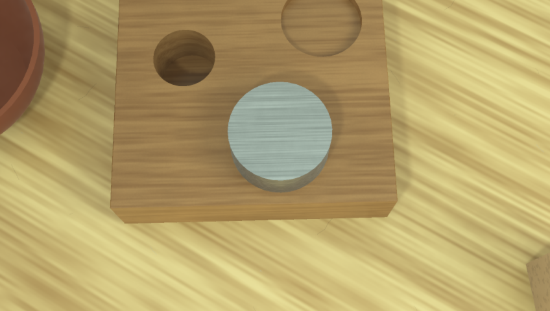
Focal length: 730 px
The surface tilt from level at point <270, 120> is 0 deg.
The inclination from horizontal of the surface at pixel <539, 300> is 90 deg.
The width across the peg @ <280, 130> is 2 inches.
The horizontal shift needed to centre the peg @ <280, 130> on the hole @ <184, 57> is 3 inches.
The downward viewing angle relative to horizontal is 73 deg.
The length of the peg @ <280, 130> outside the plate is 1 inch.
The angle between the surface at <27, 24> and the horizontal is 64 deg.
